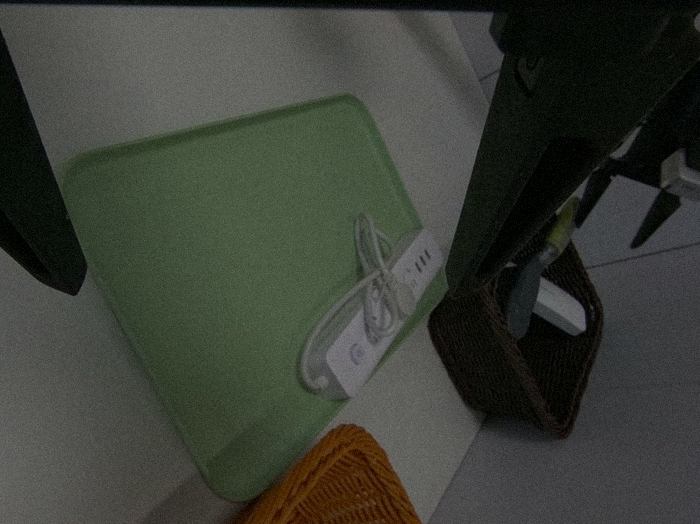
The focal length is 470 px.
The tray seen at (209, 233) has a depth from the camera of 0.367 m.
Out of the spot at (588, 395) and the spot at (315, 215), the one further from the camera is the spot at (588, 395).
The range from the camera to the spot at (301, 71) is 0.506 m.
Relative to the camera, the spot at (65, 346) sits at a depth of 0.271 m.
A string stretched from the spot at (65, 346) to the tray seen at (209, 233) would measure 0.136 m.
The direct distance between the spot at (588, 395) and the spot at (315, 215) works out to 0.384 m.
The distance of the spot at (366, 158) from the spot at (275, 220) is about 0.178 m.
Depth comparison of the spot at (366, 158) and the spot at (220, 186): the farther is the spot at (366, 158).
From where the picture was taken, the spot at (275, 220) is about 0.423 m away.
